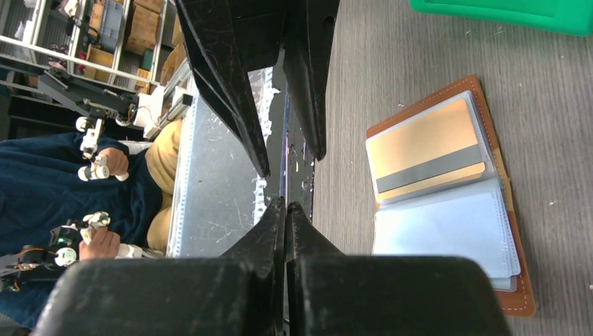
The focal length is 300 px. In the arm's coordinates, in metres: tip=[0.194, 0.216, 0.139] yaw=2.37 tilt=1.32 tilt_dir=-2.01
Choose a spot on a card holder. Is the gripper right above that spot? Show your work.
Card holder: pixel (439, 136)
Going straight down, the gripper lands at: (416, 224)
Offset right in the picture: about 0.026 m
Offset up in the picture: about 0.060 m
Picture right, in the arm's axes = (cos(yaw), sin(yaw)) = (cos(2.37), sin(2.37)) = (-0.717, 0.697)
Picture up, in the arm's axes = (-sin(yaw), cos(yaw)) = (-0.697, -0.717)
Move = offset right * picture right + offset up * picture up = 0.026 * (-0.717, 0.697) + 0.060 * (-0.697, -0.717) = (-0.060, -0.025) m
Goal = tip + move = (0.194, 0.216) + (-0.060, -0.025) = (0.134, 0.191) m
Distance to move = sqrt((-0.060)^2 + (-0.025)^2) = 0.065 m
Lined up (within 0.02 m)? 0.065 >= 0.02, so no
